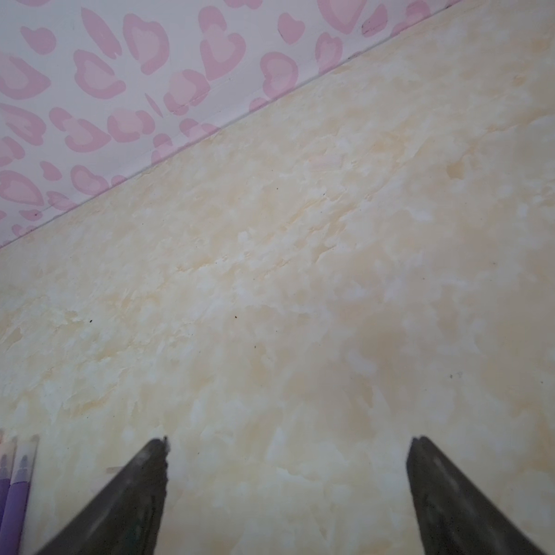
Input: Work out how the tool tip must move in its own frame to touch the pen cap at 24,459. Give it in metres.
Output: 0.276 meters left, 0.217 meters down and 0.148 meters forward
